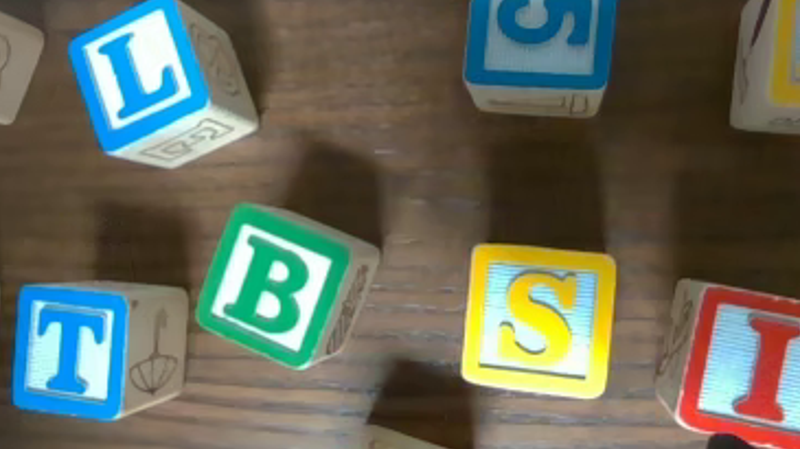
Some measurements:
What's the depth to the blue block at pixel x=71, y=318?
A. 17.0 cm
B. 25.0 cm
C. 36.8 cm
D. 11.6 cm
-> A. 17.0 cm
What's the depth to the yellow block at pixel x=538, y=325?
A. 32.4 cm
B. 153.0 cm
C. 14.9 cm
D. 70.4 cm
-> C. 14.9 cm
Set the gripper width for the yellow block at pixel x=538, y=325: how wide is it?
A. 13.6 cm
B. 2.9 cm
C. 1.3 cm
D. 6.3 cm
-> B. 2.9 cm
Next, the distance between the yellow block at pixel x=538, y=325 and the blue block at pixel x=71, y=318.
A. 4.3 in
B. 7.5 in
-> A. 4.3 in
